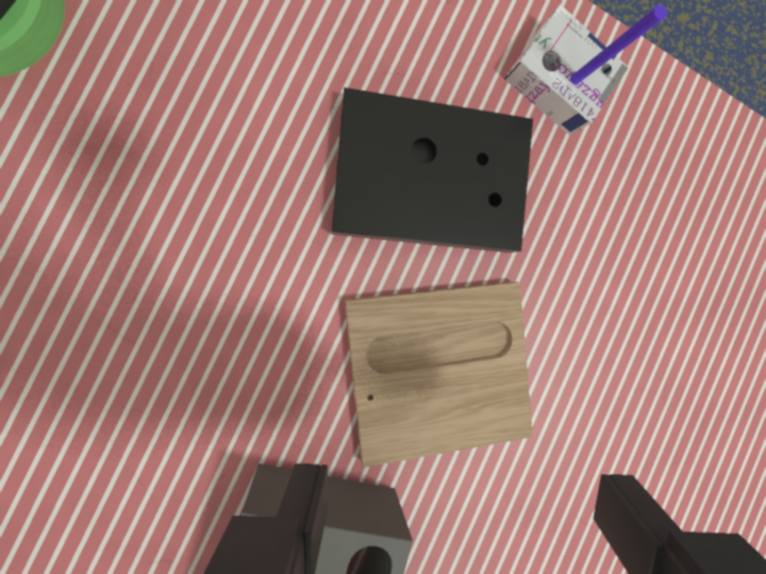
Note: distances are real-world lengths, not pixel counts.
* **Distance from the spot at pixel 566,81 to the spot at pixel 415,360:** 207 mm
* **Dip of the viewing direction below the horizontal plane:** 81°
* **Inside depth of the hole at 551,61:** 11 mm
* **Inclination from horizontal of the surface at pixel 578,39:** 0°
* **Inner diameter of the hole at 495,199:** 10 mm
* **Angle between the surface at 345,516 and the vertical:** 0°
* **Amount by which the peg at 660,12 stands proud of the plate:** 63 mm
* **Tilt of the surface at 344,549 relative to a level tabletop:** 0°
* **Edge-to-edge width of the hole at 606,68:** 8 mm
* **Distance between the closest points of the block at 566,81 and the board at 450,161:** 20 mm
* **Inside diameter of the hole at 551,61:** 13 mm
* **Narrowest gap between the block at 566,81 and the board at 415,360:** 113 mm
